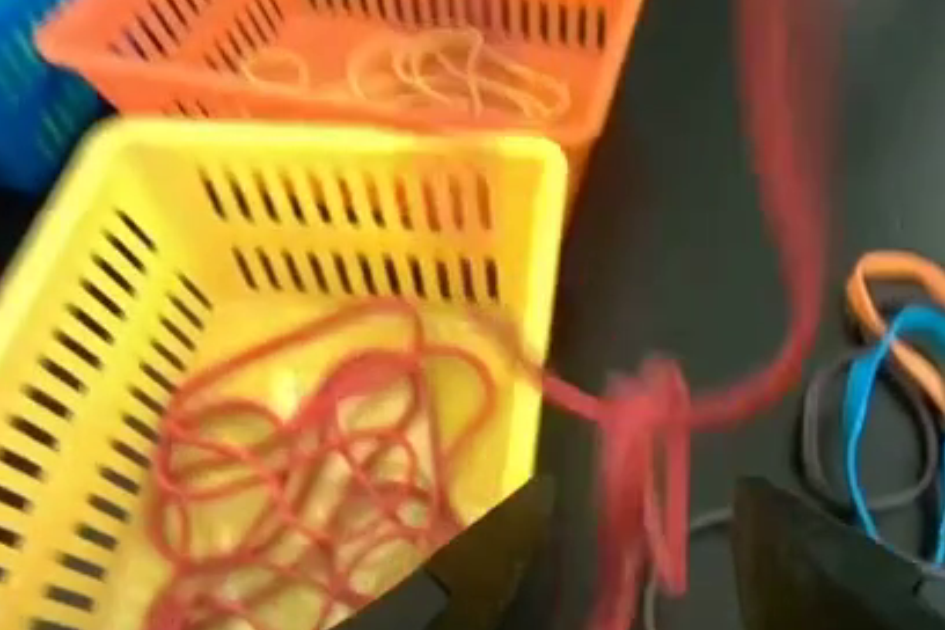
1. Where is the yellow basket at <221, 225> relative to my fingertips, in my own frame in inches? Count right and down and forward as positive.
[-4.2, -1.0, +4.0]
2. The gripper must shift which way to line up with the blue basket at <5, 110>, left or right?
left
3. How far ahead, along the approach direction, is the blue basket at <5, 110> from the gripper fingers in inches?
5.3
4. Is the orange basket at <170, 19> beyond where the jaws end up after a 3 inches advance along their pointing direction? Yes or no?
Yes.
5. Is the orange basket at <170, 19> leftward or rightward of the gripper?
left
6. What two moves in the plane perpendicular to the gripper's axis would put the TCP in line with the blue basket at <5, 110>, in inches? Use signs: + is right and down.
[-7.1, -2.1]
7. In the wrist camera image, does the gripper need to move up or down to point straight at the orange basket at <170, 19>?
up
